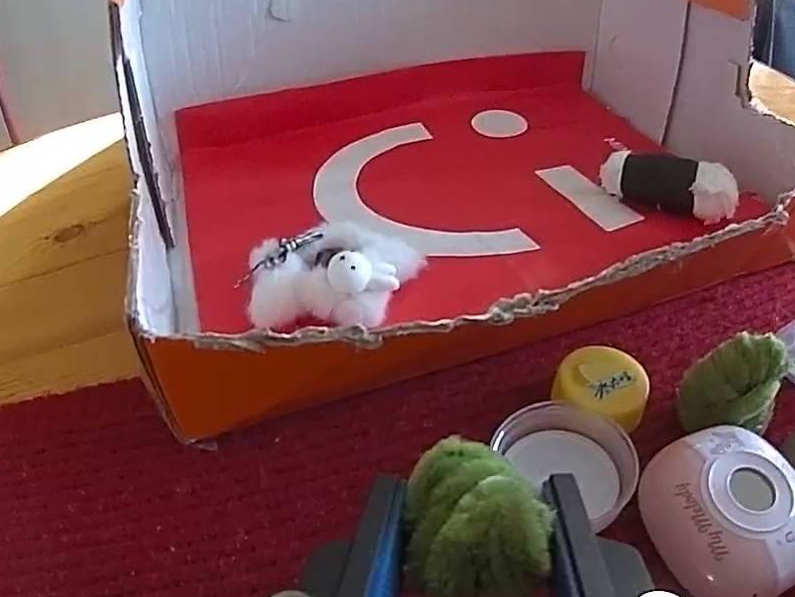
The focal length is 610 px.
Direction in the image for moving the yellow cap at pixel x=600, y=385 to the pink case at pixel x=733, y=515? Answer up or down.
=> Down
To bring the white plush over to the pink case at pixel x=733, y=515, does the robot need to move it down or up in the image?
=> Down
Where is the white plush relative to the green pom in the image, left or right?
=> Left
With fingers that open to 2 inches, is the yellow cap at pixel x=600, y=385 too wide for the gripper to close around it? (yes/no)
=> No
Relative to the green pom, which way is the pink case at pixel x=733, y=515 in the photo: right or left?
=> Right
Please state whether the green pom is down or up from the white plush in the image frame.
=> Down
